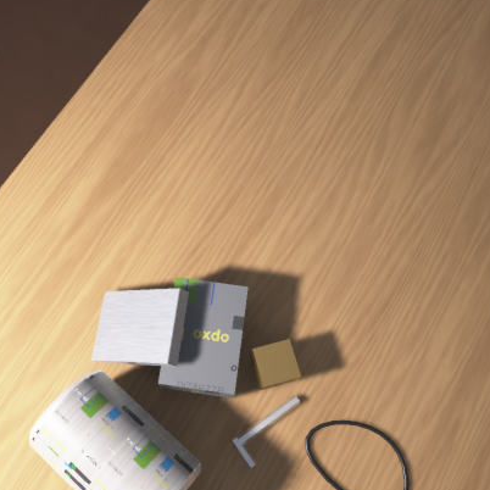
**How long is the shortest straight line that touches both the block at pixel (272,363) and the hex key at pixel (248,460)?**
0.011 meters

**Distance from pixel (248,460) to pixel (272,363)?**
0.079 meters

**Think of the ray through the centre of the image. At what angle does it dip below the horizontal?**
71 degrees

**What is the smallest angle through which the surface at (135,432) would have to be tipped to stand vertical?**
51 degrees

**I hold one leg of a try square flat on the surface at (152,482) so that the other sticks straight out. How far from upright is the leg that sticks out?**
11 degrees

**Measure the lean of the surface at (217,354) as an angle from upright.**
90 degrees

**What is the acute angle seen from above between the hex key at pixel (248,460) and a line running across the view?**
36 degrees

